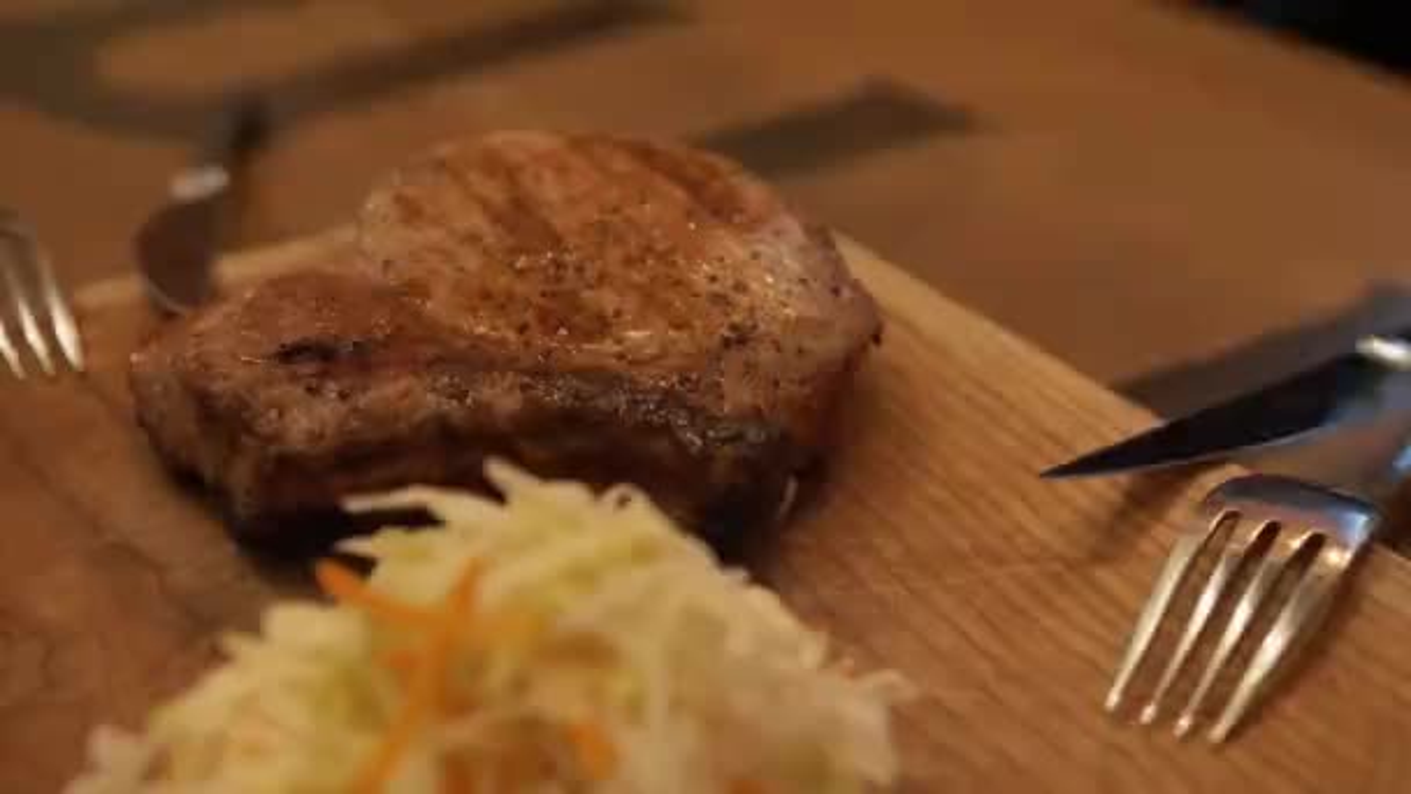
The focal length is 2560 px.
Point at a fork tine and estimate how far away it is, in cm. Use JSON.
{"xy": [1203, 611], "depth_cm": 42.0}
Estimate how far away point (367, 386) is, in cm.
42.5
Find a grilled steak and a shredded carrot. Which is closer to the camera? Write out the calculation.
Grilled steak: at (523, 335), depth ≈ 44.3 cm
Shredded carrot: at (367, 597), depth ≈ 36.3 cm
Depths: 36.3 < 44.3
Closer: shredded carrot
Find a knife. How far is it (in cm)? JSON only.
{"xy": [198, 212], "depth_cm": 55.7}
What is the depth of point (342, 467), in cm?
42.2
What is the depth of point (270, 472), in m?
0.421
